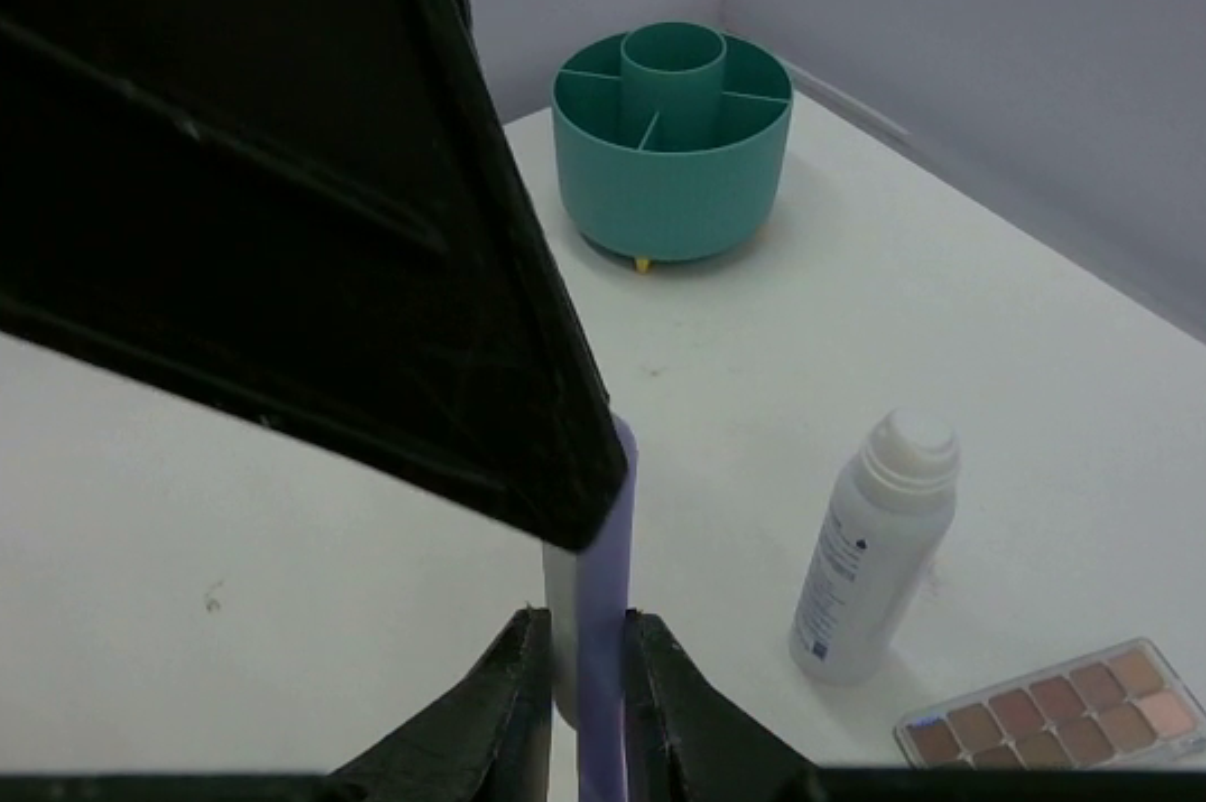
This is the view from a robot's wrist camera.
Operator: When a scanner sweeps this picture from top to bottom, does it reach the white bottle at (895,493) later than the pinkish-brown palette at (1115,706)?
Robot: no
Operator: Does a tool sliding straight from the white bottle at (895,493) to the pinkish-brown palette at (1115,706) move toward the image's right edge?
Robot: yes
